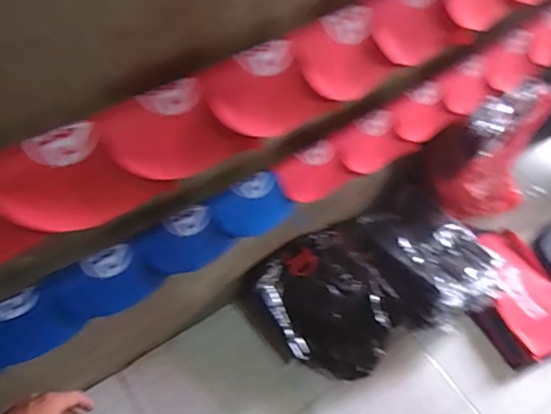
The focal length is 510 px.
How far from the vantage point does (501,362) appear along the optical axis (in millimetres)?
1618

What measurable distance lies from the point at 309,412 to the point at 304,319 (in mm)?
261

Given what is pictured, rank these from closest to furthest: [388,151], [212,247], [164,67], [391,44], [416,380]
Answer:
[164,67] < [391,44] < [212,247] < [388,151] < [416,380]

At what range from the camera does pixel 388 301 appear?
1492 millimetres

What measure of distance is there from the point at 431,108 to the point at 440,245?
0.550 m

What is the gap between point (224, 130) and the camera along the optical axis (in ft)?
2.509

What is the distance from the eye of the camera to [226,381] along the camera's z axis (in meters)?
1.528

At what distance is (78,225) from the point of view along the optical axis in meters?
0.696

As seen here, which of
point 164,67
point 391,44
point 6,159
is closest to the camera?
point 6,159

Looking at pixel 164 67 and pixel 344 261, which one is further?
pixel 344 261

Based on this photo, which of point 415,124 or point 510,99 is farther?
point 510,99

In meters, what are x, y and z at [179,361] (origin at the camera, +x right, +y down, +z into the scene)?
(-0.292, 0.469, 1.550)

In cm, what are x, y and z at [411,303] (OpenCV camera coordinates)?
(39.5, 27.8, 148.0)

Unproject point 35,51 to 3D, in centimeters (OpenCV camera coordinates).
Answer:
(-29.9, -19.3, 63.5)

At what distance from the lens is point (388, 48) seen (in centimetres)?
86.2

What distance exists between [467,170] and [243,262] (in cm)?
79.3

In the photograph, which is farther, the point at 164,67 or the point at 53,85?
the point at 164,67

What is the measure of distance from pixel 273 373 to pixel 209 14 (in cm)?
111.1

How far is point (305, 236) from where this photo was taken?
161.7 cm

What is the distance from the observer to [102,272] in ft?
2.948

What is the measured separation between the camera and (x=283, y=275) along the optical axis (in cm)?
157.2

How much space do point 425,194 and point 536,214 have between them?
475 millimetres

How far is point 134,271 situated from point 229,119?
1.156ft
